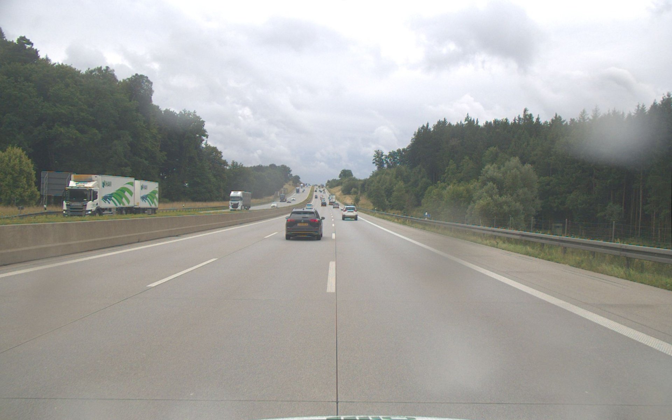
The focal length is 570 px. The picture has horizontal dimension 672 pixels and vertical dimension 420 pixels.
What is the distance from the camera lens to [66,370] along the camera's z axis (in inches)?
206

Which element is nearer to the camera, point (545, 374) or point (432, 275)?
point (545, 374)

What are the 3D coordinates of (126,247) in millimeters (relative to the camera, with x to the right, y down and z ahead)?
(-7972, 1442, 20941)

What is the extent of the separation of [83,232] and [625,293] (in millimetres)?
16433

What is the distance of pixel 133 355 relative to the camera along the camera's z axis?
19.2 ft

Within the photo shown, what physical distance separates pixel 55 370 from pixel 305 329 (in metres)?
2.91

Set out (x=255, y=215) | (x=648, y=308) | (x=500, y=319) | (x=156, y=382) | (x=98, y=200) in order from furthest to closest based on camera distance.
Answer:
(x=255, y=215), (x=98, y=200), (x=648, y=308), (x=500, y=319), (x=156, y=382)

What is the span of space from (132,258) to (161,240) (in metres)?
8.61

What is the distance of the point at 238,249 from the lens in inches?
807

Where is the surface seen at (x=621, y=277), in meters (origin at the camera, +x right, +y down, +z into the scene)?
(6.56, 1.59, 13.26)

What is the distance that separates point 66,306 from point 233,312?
104 inches

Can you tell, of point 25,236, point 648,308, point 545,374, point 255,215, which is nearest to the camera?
point 545,374

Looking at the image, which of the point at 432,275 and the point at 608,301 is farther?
the point at 432,275

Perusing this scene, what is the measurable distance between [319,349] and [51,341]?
3.03 meters

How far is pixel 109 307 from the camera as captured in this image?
28.4ft

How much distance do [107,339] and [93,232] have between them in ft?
48.2

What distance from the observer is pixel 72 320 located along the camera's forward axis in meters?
7.55

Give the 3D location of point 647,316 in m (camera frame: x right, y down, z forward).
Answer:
(4.51, 1.55, 8.33)

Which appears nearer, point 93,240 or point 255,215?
point 93,240

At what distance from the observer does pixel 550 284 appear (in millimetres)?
11902

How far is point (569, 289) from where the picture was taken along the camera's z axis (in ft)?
36.2

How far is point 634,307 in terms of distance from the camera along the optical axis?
30.4 ft

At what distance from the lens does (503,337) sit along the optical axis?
685 cm
